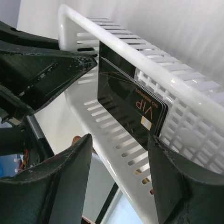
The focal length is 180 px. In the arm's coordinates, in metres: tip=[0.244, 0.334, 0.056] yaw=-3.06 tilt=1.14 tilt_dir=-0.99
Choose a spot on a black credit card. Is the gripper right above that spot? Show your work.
Black credit card: pixel (129, 99)
Spot straight below the gripper: (140, 136)
Gap right in the picture ≈ -0.001 m
Gap up in the picture ≈ 0.032 m
Picture right, in the arm's axes = (cos(yaw), sin(yaw)) = (cos(-3.06), sin(-3.06)) = (-0.997, -0.082)
Picture up, in the arm's axes = (-sin(yaw), cos(yaw)) = (0.082, -0.997)
Move = gap right × picture right + gap up × picture up = -0.001 × (-0.997, -0.082) + 0.032 × (0.082, -0.997) = (0.004, -0.032) m
Target = tip + move = (0.244, 0.334) + (0.004, -0.032) = (0.248, 0.302) m
Distance to move = √(0.004² + (-0.032)²) = 0.032 m
Lined up (within 0.02 m)? 0.032 ≥ 0.02, so no
